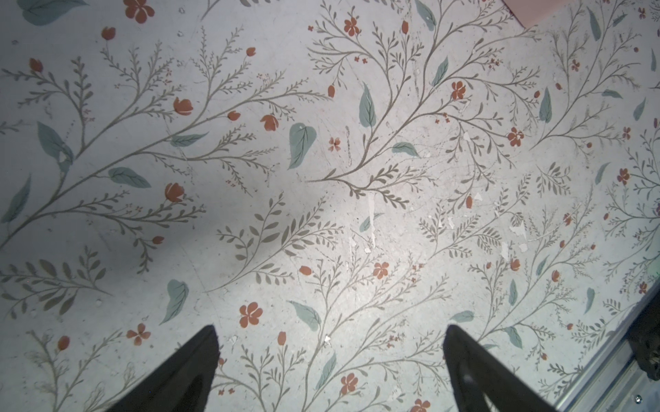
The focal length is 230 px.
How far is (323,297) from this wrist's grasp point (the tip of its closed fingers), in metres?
0.085

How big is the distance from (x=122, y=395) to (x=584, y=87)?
18.70 inches

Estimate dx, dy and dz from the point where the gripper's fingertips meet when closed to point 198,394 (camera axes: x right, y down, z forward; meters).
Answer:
(-0.047, 0.013, -0.013)

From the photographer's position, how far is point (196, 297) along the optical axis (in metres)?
0.156

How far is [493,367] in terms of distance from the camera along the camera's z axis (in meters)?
0.070

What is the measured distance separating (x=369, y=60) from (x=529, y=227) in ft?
0.709

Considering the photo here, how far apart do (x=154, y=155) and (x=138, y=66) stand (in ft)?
0.172

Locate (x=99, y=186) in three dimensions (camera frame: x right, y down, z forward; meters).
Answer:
(-0.141, -0.011, 0.141)

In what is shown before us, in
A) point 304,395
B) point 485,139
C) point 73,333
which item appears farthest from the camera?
point 485,139

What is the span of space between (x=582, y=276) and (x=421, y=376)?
0.210 metres

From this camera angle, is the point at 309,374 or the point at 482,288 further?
the point at 482,288

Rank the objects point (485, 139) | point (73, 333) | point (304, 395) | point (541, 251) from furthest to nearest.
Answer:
point (541, 251)
point (485, 139)
point (304, 395)
point (73, 333)

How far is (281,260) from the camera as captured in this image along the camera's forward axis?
0.170m

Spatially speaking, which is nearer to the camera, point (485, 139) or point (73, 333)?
point (73, 333)

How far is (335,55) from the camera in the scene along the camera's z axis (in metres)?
0.177

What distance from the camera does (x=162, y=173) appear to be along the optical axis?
0.150m

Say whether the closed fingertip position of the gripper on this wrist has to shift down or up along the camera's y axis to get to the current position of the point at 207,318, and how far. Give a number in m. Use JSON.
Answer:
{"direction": "down", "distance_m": 0.022}

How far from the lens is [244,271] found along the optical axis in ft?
0.537

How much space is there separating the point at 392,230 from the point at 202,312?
15.1cm

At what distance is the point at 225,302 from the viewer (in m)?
0.161

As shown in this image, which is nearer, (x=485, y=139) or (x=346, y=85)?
(x=346, y=85)

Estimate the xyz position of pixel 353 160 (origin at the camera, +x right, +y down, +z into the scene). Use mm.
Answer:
(19, -33, 183)

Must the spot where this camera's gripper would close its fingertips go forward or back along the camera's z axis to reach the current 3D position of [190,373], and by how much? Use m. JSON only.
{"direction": "back", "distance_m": 0.019}

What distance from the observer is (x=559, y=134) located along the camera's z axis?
238 mm

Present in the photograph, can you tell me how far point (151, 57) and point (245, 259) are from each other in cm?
13.6

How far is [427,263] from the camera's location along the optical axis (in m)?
0.201

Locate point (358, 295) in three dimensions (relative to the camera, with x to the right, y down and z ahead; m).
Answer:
(0.023, 0.068, 0.186)
